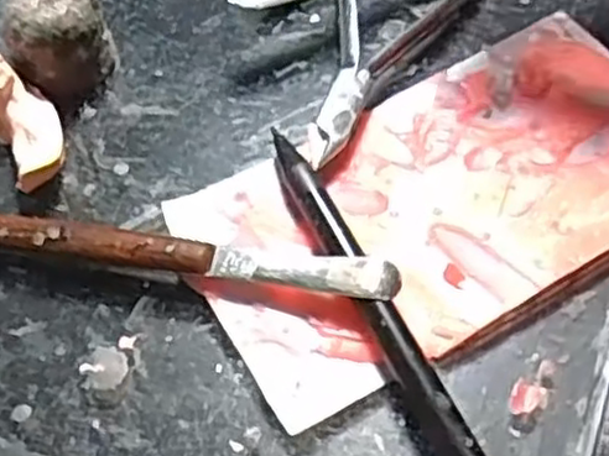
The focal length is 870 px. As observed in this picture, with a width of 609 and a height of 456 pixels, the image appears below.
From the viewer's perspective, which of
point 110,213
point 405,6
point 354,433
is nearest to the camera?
point 354,433

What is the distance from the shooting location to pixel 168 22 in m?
0.288

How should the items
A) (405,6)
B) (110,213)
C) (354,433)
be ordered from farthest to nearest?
1. (405,6)
2. (110,213)
3. (354,433)

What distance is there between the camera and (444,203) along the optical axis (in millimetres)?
242

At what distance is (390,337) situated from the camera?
21.4 cm

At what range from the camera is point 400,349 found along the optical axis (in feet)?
0.698

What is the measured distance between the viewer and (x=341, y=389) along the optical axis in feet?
0.708

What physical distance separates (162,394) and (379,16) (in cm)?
14.2

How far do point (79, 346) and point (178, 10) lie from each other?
0.124m

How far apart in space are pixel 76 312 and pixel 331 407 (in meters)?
0.075

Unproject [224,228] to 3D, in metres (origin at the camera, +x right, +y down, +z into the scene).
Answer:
(-0.022, 0.000, 0.239)

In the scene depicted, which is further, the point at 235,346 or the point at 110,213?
the point at 110,213

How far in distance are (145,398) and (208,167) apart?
72mm

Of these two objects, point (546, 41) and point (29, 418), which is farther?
point (546, 41)

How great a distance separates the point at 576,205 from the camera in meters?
0.238

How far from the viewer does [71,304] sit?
23.5 centimetres

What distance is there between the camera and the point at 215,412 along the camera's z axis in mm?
219

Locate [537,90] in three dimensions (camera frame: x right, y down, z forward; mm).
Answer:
(70, -41, 260)

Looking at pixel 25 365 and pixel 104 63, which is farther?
pixel 104 63

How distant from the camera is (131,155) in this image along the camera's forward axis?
261 millimetres

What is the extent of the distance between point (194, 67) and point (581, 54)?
0.121 meters

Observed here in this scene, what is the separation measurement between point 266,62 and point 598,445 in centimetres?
15.1

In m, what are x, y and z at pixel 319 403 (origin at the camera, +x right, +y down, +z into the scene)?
(0.004, 0.043, 0.214)
